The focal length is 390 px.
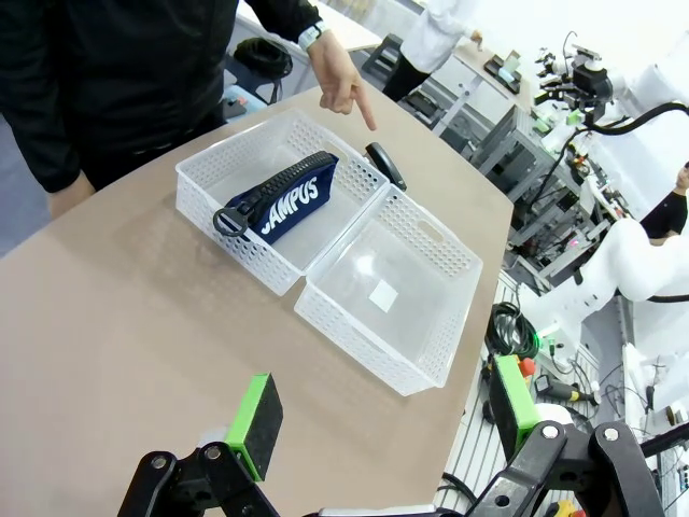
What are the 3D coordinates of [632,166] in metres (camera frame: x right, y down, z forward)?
(2.241, -0.771, 2.417)

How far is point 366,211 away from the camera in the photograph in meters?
0.58

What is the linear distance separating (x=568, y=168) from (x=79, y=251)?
2504mm

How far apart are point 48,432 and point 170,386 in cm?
14.6

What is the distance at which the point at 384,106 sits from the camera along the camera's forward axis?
1007mm

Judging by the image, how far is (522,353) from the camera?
0.86 meters

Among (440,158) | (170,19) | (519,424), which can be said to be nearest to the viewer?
(519,424)

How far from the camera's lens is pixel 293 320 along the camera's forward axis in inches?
19.54

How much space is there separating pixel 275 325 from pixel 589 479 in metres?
0.43

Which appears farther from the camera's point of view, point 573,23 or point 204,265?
point 573,23

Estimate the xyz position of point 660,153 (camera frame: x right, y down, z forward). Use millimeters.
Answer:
(2526, -895, 2325)

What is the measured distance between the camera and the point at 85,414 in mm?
309

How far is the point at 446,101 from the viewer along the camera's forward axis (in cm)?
388.3

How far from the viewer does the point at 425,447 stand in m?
0.48

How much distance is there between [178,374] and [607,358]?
122.35 inches

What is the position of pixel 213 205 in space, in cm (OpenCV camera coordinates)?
(-15.7, -7.1, 44.2)

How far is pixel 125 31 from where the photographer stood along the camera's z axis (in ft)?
1.28

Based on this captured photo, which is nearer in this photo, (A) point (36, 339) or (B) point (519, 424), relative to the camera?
(B) point (519, 424)

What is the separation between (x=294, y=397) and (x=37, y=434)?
0.29 metres

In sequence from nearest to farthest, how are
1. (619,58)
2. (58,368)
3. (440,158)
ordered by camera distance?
(58,368) < (440,158) < (619,58)

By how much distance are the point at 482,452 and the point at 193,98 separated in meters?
0.86

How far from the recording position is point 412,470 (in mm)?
448

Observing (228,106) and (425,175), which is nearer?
(425,175)
